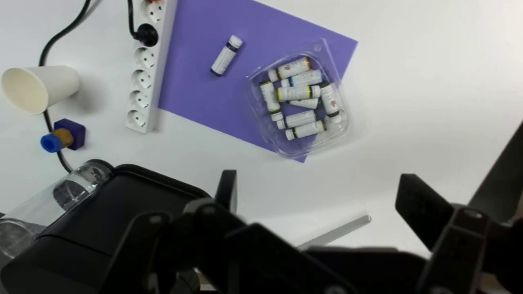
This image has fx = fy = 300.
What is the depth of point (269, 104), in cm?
56.4
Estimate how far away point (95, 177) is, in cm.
66.9
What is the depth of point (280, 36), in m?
0.537
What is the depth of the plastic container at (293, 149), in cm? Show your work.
Physical size ≈ 17.7 cm
Opposite edges: (255, 120), (341, 87)
Apparent size = sqrt((341 - 255)^2 + (120 - 87)^2) = 92 px
Distance = focal length * physical size / apparent size = 300 * 17.7 / 92 = 57.7 cm
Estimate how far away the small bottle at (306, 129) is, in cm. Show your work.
Physical size ≈ 7.9 cm
Opposite edges: (286, 136), (325, 124)
Apparent size = sqrt((325 - 286)^2 + (136 - 124)^2) = 41 px
Distance = focal length * physical size / apparent size = 300 * 7.9 / 41 = 57.8 cm
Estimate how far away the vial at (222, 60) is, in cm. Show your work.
Physical size ≈ 7.9 cm
Opposite edges: (214, 74), (238, 37)
Apparent size = sqrt((238 - 214)^2 + (74 - 37)^2) = 44 px
Distance = focal length * physical size / apparent size = 300 * 7.9 / 44 = 53.9 cm
